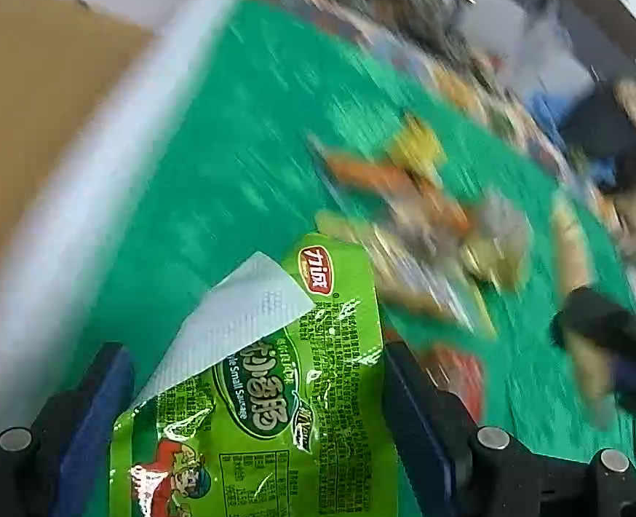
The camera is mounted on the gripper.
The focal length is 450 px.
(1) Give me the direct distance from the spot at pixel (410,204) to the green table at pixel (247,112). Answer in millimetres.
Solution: 178
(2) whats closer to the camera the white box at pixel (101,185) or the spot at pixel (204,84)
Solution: white box at pixel (101,185)
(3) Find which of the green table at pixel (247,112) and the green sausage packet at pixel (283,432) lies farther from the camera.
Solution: green table
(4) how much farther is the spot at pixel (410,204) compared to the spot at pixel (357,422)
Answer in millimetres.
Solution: 312
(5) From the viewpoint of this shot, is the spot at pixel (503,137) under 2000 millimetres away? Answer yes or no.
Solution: yes
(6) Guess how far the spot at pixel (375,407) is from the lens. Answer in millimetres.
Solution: 111
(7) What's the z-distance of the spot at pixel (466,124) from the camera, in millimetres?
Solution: 690
